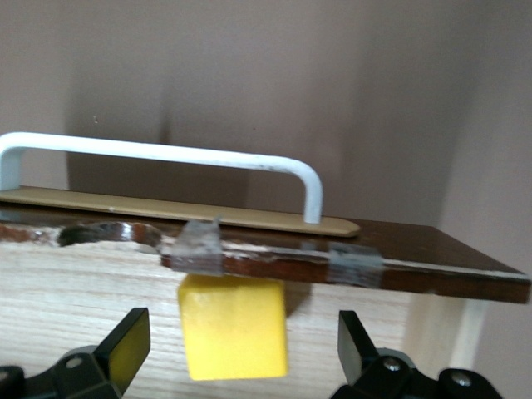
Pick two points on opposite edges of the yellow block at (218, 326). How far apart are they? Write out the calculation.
True span ≈ 4.6 cm
Edges: (182, 328), (284, 323)
Span in pixels = √((284 − 182)² + (328 − 323)²) = 102 px
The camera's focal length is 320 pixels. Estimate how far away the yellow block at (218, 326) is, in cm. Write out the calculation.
Distance = focal length × true span ÷ span in pixels = 320 × 4.6 ÷ 102 = 14.4 cm
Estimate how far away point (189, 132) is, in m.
0.293
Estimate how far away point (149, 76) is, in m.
0.284
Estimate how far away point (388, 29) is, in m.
0.265
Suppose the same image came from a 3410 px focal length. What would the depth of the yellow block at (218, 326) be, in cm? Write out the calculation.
Distance = focal length × true span ÷ span in pixels = 3410 × 4.6 ÷ 102 = 153.8 cm
